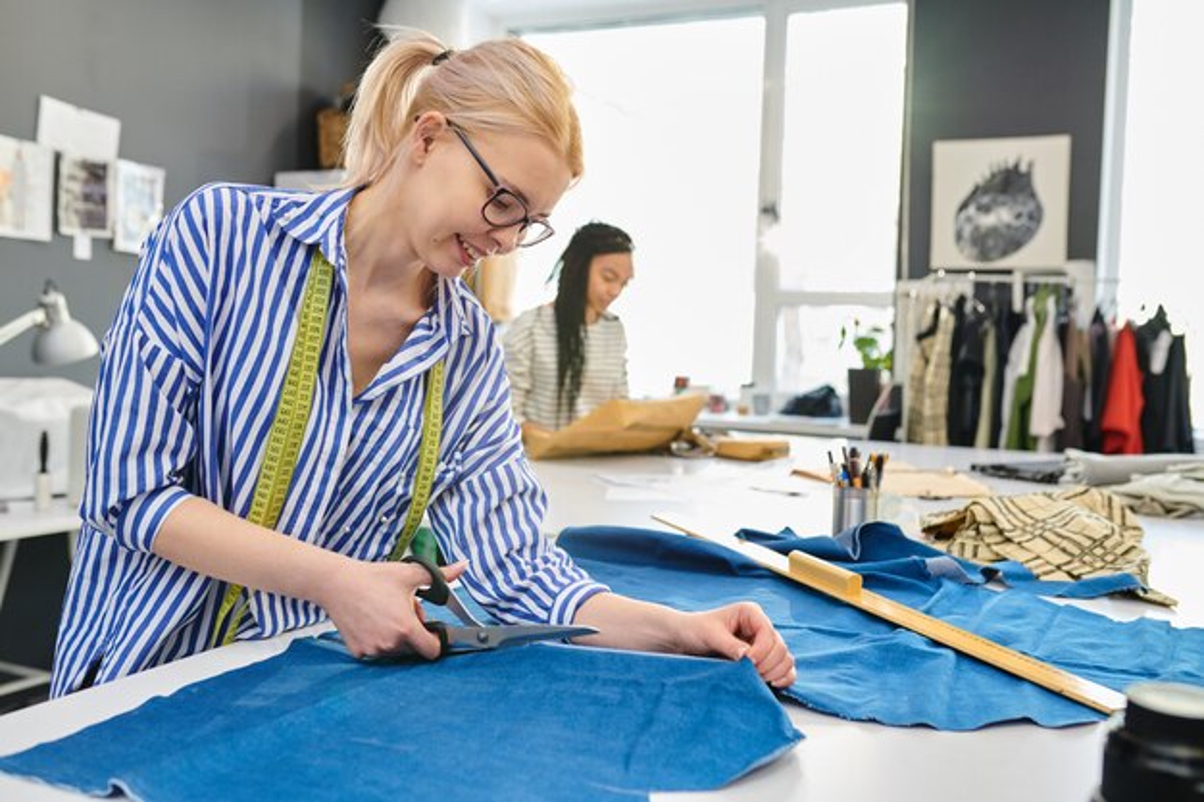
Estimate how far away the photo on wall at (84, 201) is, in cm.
418.8
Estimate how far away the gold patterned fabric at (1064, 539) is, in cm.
166.9
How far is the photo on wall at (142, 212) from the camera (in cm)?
444.1
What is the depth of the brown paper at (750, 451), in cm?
300.2
